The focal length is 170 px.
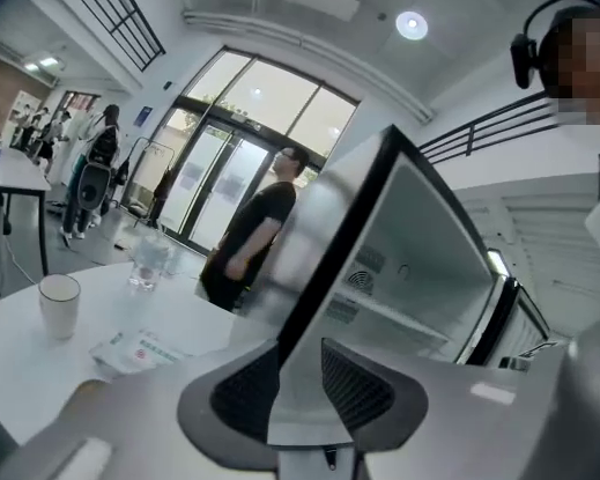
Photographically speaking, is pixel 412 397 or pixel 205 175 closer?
pixel 412 397

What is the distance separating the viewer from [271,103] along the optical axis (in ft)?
9.99

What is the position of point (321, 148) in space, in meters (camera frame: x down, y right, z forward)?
(-1.771, 0.420, 3.188)

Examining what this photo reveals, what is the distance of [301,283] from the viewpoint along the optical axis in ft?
0.54

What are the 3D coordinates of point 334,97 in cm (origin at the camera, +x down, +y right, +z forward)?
(-305.6, 73.0, 317.8)

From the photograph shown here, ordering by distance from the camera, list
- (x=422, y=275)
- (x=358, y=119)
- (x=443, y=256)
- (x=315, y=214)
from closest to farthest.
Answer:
(x=315, y=214), (x=443, y=256), (x=422, y=275), (x=358, y=119)

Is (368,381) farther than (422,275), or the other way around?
(422,275)

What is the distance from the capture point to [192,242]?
3061mm

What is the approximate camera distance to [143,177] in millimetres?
2787

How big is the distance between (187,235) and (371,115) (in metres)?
4.32

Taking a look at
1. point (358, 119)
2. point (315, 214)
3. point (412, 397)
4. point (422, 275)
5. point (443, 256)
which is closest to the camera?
point (412, 397)

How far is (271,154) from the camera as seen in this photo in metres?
3.20

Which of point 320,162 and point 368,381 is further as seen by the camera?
point 320,162

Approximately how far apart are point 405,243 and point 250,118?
377.1 centimetres

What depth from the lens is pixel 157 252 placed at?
0.41m

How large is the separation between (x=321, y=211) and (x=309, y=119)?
3759 mm

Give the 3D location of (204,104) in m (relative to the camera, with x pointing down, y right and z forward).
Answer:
(-2.821, -1.943, 2.871)

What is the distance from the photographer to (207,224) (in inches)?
123.13

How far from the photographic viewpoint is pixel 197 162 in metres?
3.01

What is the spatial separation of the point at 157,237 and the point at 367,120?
12.739 feet

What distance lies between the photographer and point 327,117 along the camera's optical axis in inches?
125.18

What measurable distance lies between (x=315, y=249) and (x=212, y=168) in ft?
11.89

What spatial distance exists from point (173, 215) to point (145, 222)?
1.989ft
